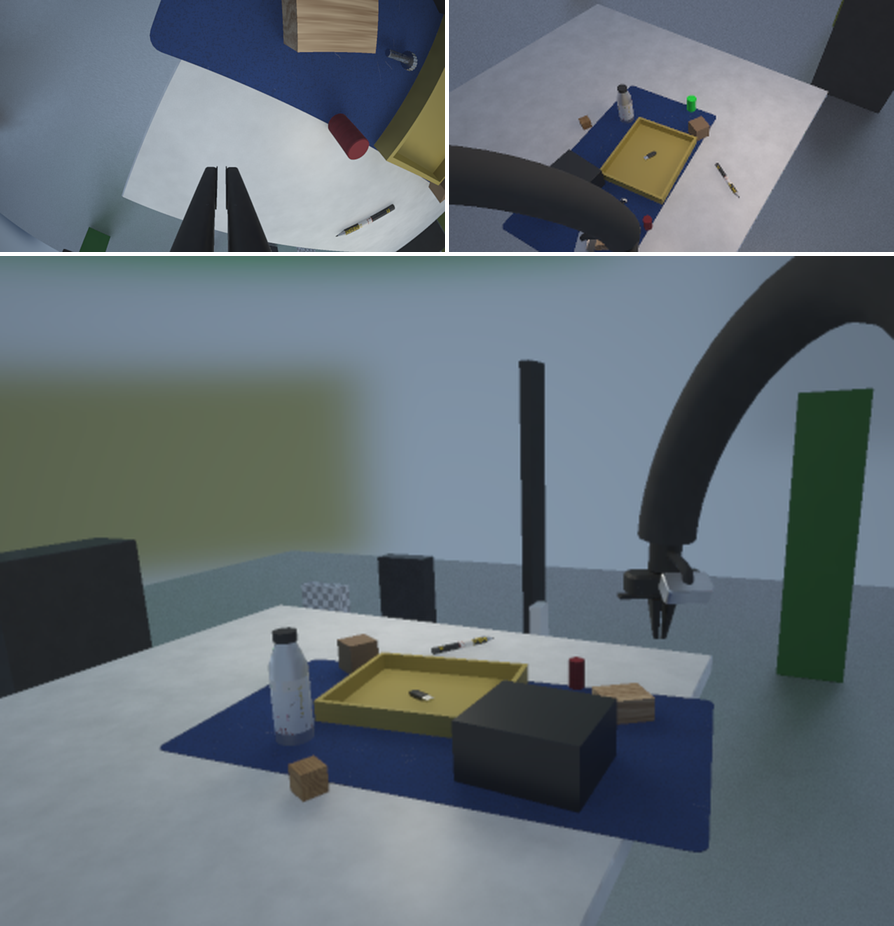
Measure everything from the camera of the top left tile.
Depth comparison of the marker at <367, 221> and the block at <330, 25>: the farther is the marker.
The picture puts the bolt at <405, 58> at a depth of 131 millimeters.
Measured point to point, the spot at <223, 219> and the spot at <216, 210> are 24 millimeters apart.
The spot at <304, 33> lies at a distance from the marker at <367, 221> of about 363 millimeters.
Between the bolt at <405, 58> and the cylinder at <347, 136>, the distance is 98 millimeters.
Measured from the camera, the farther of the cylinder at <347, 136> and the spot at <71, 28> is the spot at <71, 28>.
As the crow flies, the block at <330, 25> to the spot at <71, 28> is 1123 millimeters.
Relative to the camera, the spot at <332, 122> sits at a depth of 175 millimeters.
